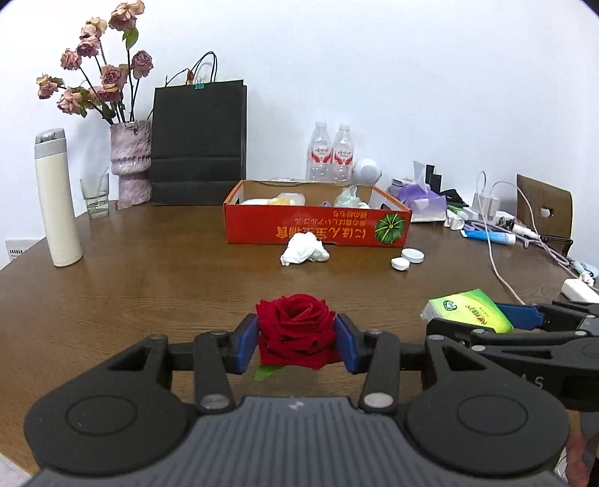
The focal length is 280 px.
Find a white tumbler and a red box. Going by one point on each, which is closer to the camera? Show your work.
White tumbler: at (63, 230), depth ~ 32.6 cm
Red box: at (248, 224), depth ~ 44.4 cm
Compare the depths: 32.6 < 44.4
Closer to the camera: white tumbler
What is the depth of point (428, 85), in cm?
68.4
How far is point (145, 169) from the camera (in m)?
0.643
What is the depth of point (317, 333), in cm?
13.4
